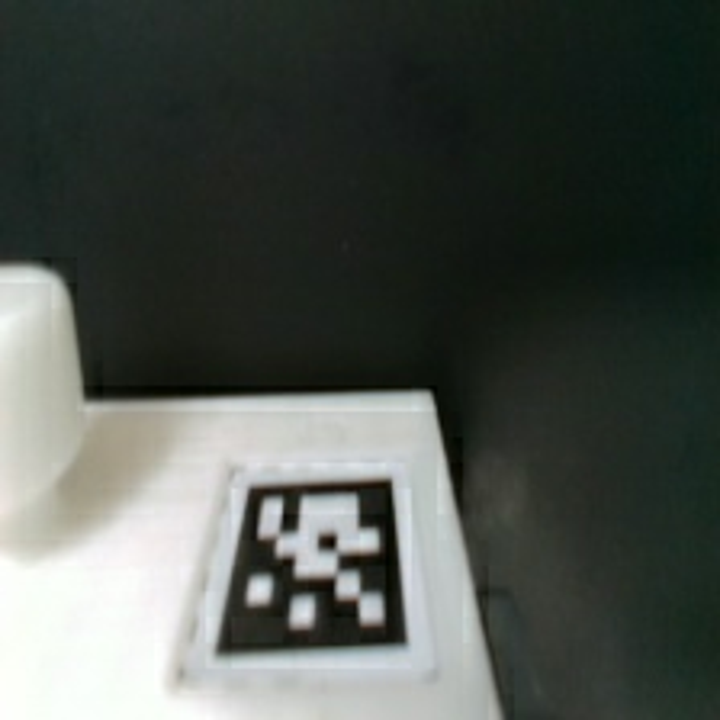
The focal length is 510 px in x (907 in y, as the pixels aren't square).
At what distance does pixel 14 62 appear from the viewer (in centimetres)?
12.5
